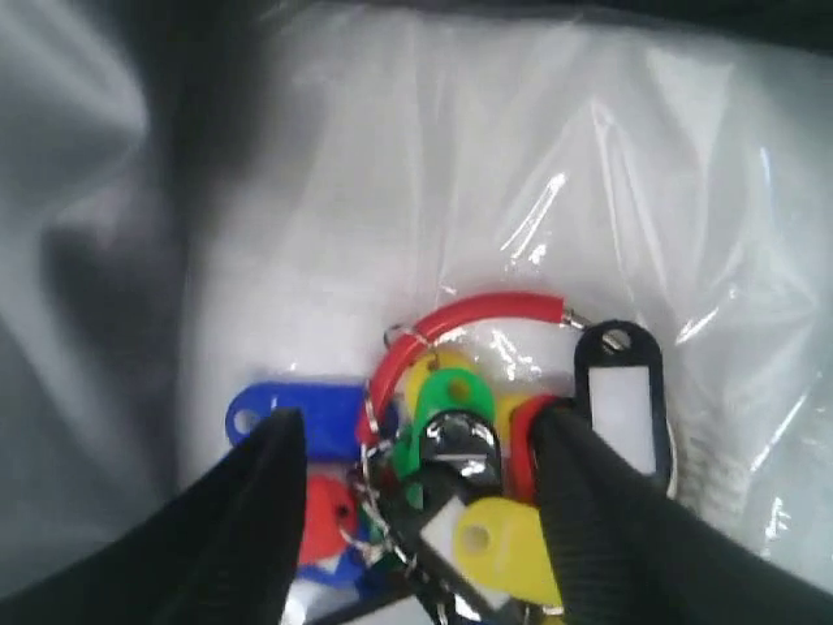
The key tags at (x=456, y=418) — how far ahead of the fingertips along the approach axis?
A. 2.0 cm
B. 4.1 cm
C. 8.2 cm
B
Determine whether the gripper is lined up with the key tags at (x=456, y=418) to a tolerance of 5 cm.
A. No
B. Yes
B
